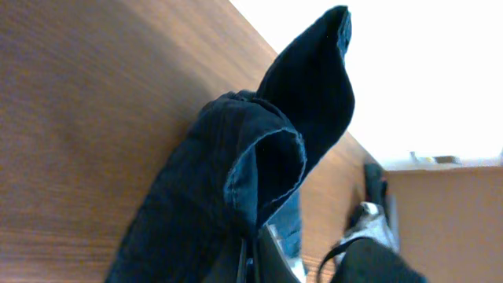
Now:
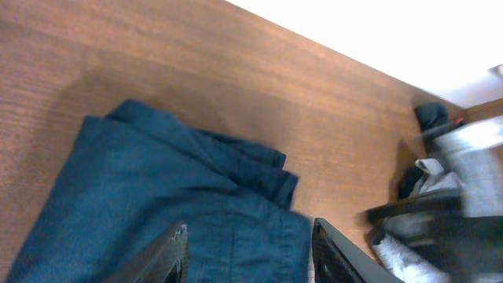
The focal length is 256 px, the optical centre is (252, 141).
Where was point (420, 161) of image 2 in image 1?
[365, 203]
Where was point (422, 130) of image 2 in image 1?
[365, 181]
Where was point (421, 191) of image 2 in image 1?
[362, 224]
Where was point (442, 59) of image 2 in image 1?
[389, 138]
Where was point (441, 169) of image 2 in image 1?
[377, 211]
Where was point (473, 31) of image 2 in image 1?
[411, 129]
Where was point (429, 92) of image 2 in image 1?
[372, 155]
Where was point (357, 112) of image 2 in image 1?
[337, 160]
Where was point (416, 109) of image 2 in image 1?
[365, 165]
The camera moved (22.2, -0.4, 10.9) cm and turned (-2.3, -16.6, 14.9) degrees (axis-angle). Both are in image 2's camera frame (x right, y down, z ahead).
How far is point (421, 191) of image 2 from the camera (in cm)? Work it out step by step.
Same point in image 1: (362, 224)
Lens distortion: small
Without the rotation = (362, 224) rotated by (2.3, 16.6, -14.9) degrees = (485, 181)
Shift in x = 485 - 421 = 64 px
Pixels from centre = 485 - 252 = 233 px
Depth = (focal length · move right - pixels from centre · move ahead) / shift = (256 · 22.2 - 233 · 10.9) / 64 = (5683.2 - 2539.7) / 64 = 3143.5 / 64 = 49.1 cm
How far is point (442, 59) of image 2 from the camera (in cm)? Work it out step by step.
Same point in image 1: (389, 138)
Lens distortion: small
Without the rotation = (389, 138) rotated by (2.3, 16.6, -14.9) degrees = (497, 71)
Shift in x = 497 - 442 = 55 px
Pixels from centre = 497 - 252 = 245 px
Depth = (focal length · move right - pixels from centre · move ahead) / shift = (256 · 22.2 - 245 · 10.9) / 55 = (5683.2 - 2670.5) / 55 = 3012.7 / 55 = 54.8 cm
